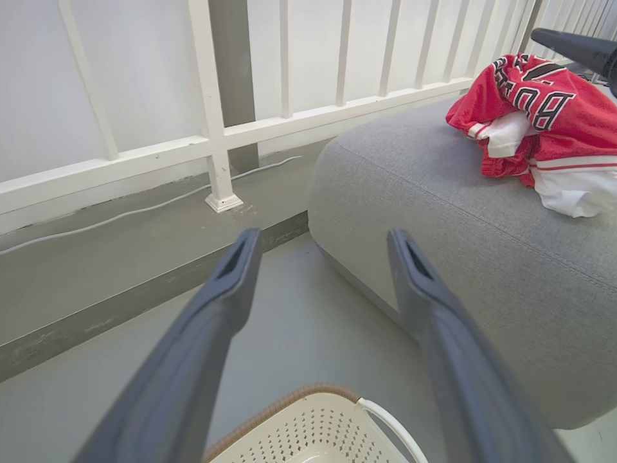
Estimate the distance from the camera to the clothing @ x=545, y=121.
Options: 17.3cm | 34.9cm | 70.6cm | 8.5cm
34.9cm

Estimate the distance from the camera to the basket @ x=315, y=430.
Options: 17.3cm | 43.3cm | 10.9cm | 27.4cm
43.3cm

Estimate the distance from the camera to the white railing @ x=211, y=136.
Options: 66.7cm | 146.2cm | 30.5cm | 13.9cm
66.7cm

Estimate the distance from the camera to the surface at x=565, y=188.
Options: 49.0cm | 70.1cm | 34.2cm | 23.9cm
34.2cm

Estimate the distance from the camera to the grey seat @ x=481, y=271.
Options: 37.5cm | 79.6cm | 168.9cm
37.5cm

Estimate the distance from the camera to the surface at x=324, y=312.
Options: 302.9cm | 64.3cm | 29.6cm | 139.6cm
64.3cm

Which has the lower depth value, the surface at x=57, y=219 or the surface at x=587, y=372?
Options: the surface at x=587, y=372 | the surface at x=57, y=219
the surface at x=587, y=372

